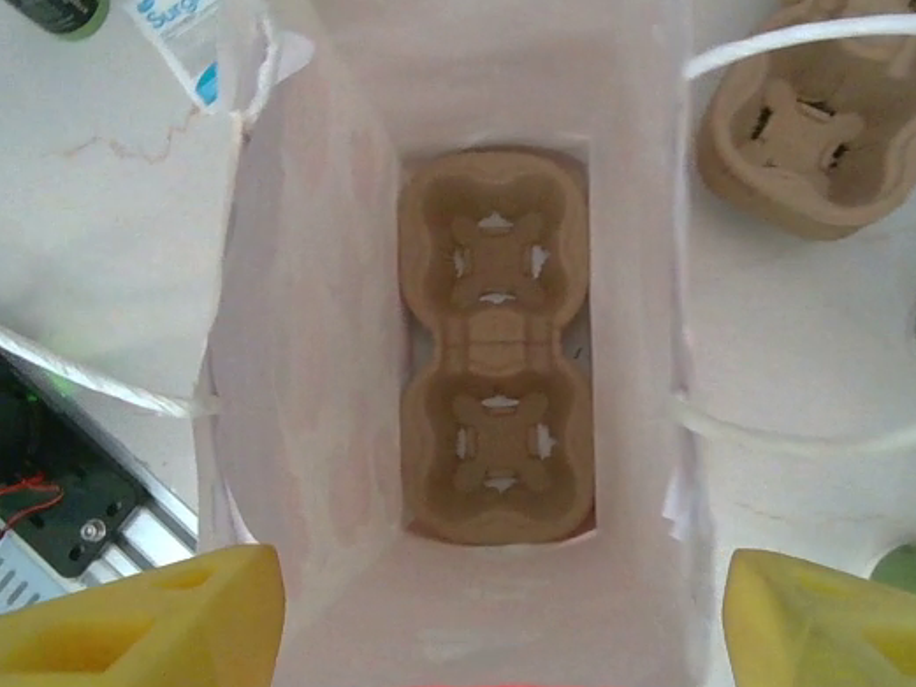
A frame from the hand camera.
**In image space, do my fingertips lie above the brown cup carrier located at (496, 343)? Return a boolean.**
false

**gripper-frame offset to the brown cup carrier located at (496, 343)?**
left 0.1 inches / down 4.1 inches / forward 10.5 inches

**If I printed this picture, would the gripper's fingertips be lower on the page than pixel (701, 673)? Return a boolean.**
false

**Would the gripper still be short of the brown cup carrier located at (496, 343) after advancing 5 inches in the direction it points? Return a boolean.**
true

